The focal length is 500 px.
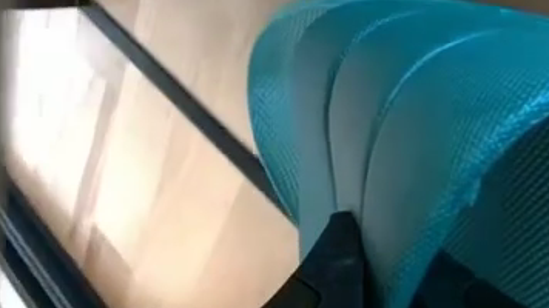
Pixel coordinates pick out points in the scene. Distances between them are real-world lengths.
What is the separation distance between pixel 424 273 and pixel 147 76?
0.22 metres

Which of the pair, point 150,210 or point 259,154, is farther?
point 150,210

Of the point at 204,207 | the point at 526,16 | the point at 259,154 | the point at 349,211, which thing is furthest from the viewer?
the point at 204,207

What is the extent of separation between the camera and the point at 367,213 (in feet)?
0.31

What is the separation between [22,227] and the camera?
39.0 centimetres

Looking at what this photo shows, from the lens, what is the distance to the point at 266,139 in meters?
0.20

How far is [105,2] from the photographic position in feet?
0.89

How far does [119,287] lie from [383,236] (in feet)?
0.95

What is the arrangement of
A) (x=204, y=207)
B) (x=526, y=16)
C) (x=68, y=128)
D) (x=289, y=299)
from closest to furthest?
(x=289, y=299)
(x=526, y=16)
(x=204, y=207)
(x=68, y=128)

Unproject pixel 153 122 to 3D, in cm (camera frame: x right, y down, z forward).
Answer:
(-6.4, -1.7, 26.9)

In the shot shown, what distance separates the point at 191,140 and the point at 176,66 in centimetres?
3.7

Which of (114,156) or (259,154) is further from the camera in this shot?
(114,156)

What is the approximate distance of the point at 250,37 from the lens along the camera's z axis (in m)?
0.21

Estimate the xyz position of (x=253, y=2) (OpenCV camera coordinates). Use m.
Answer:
(-0.008, -0.062, 0.204)

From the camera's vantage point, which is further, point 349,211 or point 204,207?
point 204,207

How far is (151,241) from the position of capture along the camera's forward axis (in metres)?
0.30

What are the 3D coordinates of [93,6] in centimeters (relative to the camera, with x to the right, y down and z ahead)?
(-9.9, -8.1, 27.9)

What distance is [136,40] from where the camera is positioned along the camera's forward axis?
0.26m

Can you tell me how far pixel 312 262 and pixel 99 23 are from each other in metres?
0.24

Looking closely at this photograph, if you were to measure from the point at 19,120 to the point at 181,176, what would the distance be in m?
0.18

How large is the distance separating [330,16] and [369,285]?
10.6 cm

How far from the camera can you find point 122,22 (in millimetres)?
265

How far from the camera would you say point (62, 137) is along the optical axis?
33.9cm
